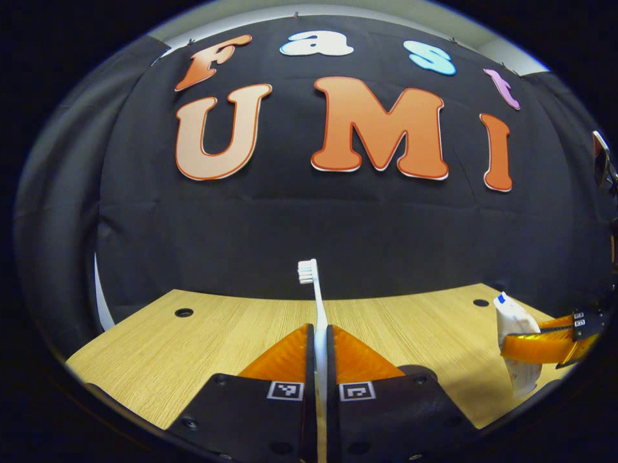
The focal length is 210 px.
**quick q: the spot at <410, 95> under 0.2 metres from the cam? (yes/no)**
no

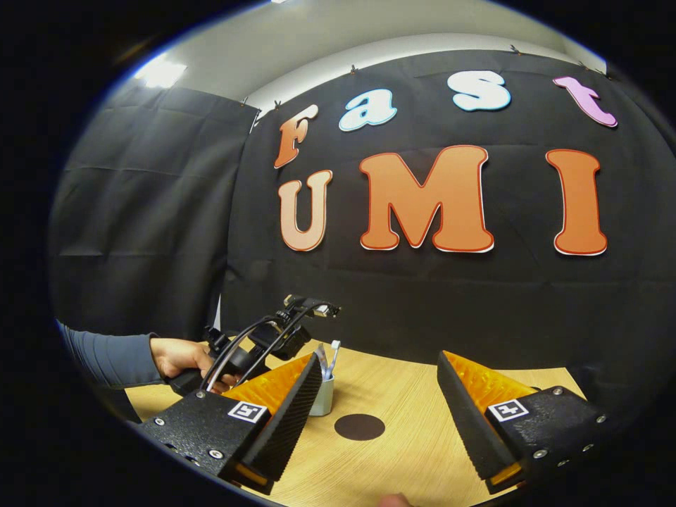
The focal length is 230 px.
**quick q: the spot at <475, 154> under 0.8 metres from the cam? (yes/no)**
yes

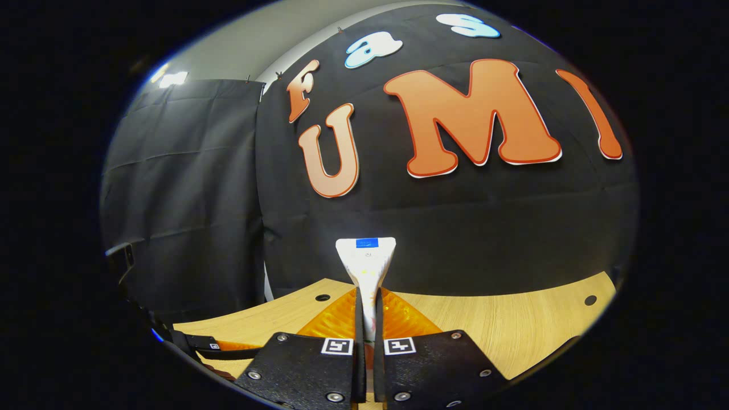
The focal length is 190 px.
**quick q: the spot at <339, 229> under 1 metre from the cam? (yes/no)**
yes

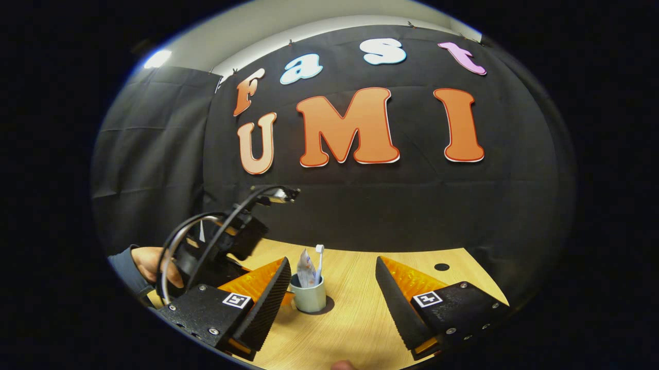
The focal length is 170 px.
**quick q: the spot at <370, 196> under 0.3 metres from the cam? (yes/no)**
no

